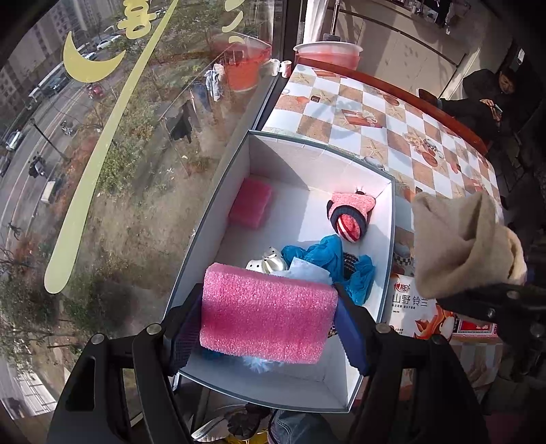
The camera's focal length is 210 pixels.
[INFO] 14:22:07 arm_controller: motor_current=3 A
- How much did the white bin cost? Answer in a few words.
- Can't tell from the photo.
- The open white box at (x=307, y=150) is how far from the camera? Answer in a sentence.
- It's roughly 25.4 cm from the lens.
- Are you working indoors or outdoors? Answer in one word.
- Indoors
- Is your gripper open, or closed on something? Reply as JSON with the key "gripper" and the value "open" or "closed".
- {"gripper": "closed"}
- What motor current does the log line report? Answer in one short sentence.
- The log reports a motor current of 3 A.
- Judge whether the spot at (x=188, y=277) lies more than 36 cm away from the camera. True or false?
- False
